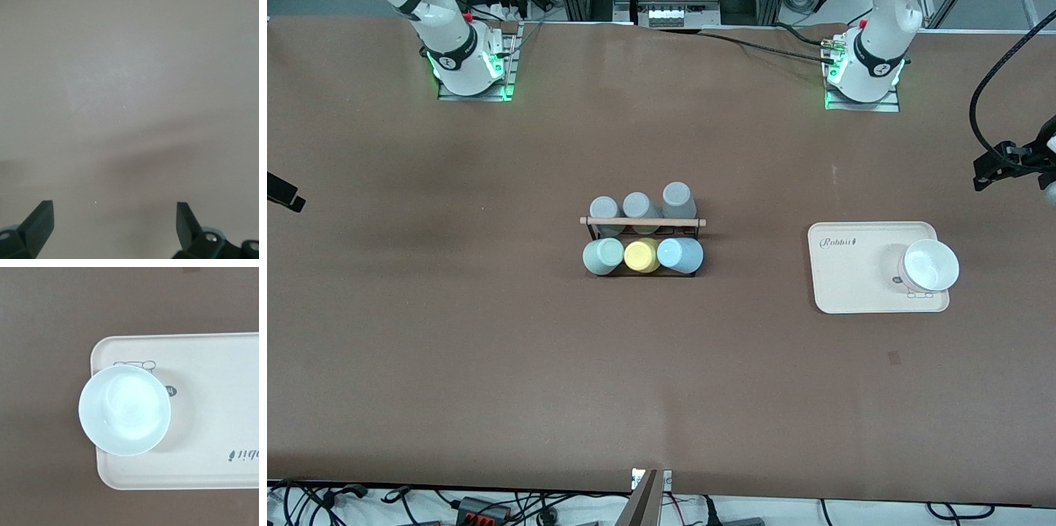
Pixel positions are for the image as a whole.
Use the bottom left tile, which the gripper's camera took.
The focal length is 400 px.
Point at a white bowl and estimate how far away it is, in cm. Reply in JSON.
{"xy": [125, 411], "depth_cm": 55.1}
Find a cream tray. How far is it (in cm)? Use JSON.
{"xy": [258, 405], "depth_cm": 55.6}
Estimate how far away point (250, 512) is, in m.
0.583
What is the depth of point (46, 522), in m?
0.598
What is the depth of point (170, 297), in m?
0.540
